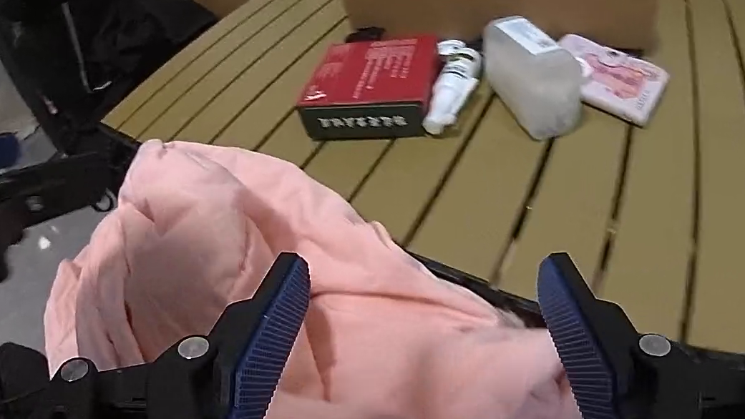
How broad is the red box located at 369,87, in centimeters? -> 10.7 centimeters
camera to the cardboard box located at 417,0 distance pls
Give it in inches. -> 16.1 inches
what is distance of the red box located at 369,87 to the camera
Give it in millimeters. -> 344 millimeters
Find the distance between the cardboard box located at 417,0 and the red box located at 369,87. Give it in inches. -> 4.8 inches
